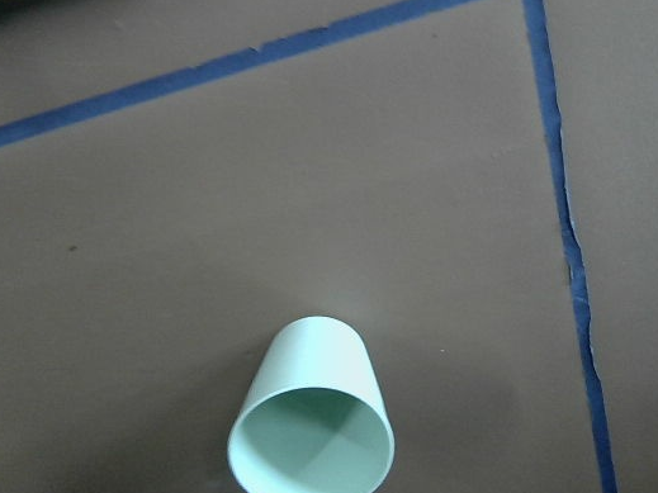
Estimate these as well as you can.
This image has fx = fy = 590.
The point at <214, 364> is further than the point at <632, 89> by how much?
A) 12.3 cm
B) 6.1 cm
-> B
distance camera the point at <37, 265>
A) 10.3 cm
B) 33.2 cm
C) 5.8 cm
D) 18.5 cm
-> B
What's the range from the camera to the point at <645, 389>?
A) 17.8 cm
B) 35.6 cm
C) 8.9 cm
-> B
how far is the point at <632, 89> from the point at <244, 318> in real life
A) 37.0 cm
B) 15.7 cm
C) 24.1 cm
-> C
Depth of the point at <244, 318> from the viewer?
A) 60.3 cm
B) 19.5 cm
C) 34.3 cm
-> C
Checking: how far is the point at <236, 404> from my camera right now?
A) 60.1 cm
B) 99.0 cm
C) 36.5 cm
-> C
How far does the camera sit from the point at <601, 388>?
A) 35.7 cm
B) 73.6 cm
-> A
